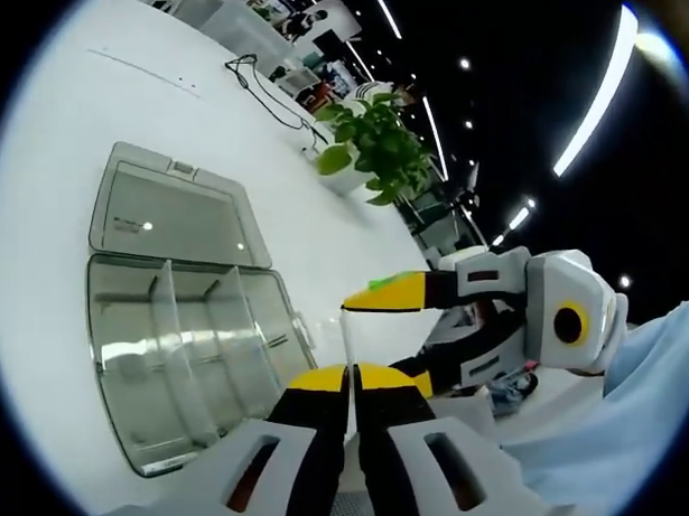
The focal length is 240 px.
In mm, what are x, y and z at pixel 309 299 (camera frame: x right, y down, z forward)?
(-46, 54, 305)

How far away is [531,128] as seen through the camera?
2254 mm

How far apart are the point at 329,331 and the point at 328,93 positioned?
4.077 metres

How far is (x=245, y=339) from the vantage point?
0.188m

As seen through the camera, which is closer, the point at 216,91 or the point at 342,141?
the point at 216,91

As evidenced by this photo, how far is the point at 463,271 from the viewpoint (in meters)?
0.129

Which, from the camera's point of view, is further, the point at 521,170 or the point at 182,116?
the point at 521,170

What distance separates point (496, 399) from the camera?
1.562 meters

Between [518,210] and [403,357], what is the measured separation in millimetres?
4815

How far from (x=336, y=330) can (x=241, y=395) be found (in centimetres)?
18.0

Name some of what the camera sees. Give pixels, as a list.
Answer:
- thin clear divider (346, 344)

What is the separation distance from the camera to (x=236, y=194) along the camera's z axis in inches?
9.28

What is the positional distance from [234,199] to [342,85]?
4908 mm

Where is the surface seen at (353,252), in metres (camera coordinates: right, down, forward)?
(0.020, -0.013, 0.531)

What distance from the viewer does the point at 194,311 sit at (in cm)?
15.8

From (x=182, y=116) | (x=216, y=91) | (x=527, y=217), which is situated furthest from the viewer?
(x=527, y=217)

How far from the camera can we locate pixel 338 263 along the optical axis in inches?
17.19

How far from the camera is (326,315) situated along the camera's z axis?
0.318 metres
